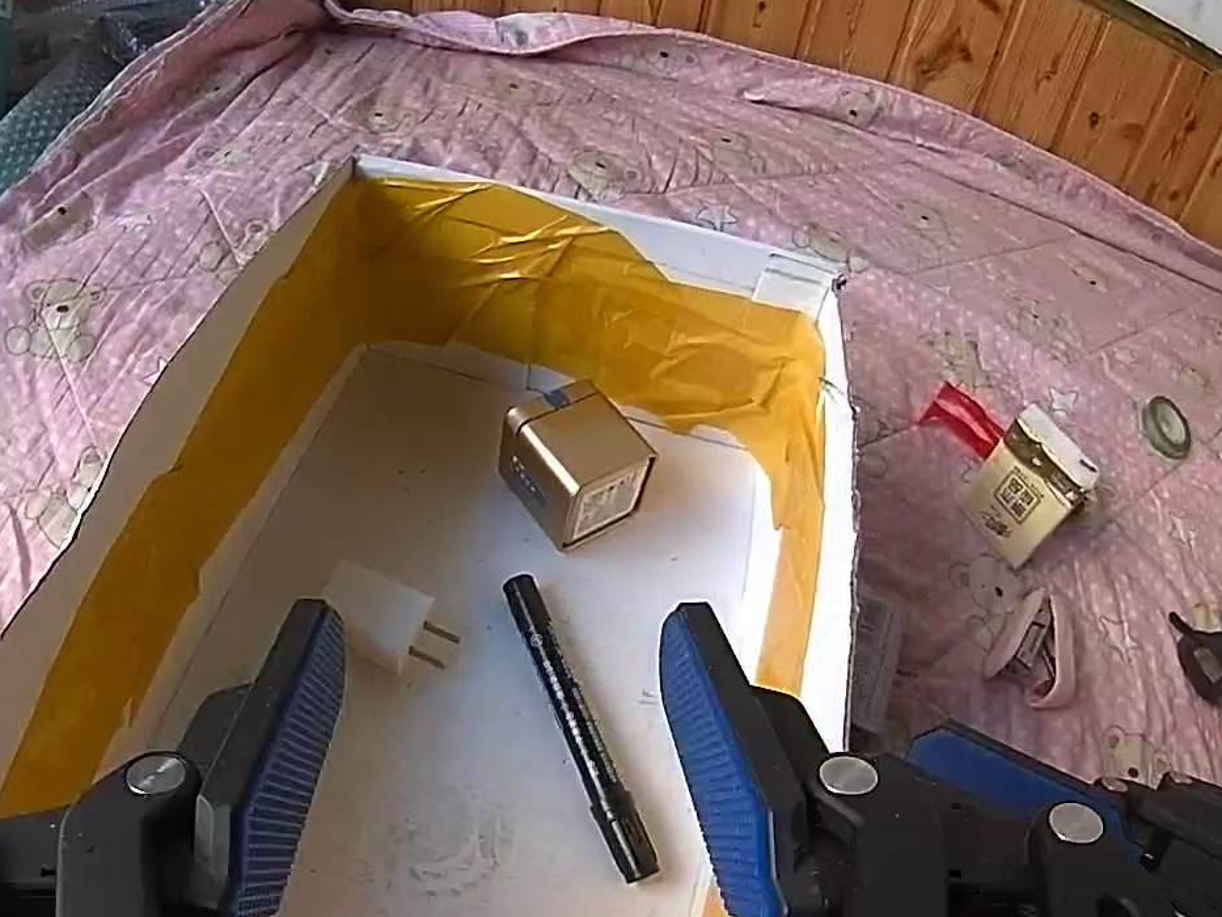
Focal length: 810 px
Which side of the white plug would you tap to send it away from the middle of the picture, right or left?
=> right
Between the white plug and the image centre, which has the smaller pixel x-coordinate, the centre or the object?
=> the object
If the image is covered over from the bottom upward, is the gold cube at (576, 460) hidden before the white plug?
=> no
